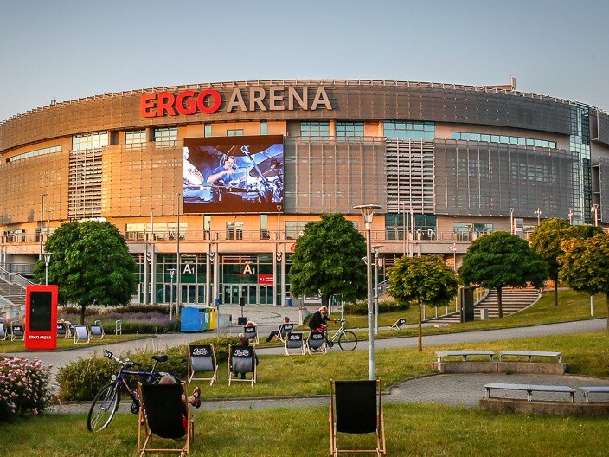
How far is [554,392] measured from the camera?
42.0 ft

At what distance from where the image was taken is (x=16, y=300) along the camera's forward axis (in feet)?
166

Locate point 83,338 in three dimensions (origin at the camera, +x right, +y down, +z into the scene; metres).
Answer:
(-8.98, 4.48, 26.03)

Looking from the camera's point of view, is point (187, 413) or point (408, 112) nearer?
point (187, 413)

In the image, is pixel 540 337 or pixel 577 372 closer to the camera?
pixel 577 372

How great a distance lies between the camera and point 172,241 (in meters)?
66.3

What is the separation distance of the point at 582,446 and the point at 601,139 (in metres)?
82.1

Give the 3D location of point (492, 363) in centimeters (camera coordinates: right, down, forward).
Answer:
(444, 318, 1570)

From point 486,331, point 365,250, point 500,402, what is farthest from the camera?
point 365,250

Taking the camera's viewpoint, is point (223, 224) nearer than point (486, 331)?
No

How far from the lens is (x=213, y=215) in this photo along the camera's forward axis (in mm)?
70950

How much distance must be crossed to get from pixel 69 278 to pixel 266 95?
40.5m

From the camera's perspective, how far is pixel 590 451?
749 cm

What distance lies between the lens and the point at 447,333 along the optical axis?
2697 cm

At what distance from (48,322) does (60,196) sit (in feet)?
190

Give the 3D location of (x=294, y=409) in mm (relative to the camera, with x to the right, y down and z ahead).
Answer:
(-170, 3040, 10923)

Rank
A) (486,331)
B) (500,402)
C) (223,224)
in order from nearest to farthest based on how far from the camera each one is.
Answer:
(500,402) → (486,331) → (223,224)

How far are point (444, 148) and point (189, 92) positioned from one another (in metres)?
28.4

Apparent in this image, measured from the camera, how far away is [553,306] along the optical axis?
3998 centimetres

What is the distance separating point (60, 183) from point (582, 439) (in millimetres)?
76110

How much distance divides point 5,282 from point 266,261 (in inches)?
966

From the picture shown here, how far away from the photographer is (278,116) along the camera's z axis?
70.3 m

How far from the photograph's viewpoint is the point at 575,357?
52.4ft
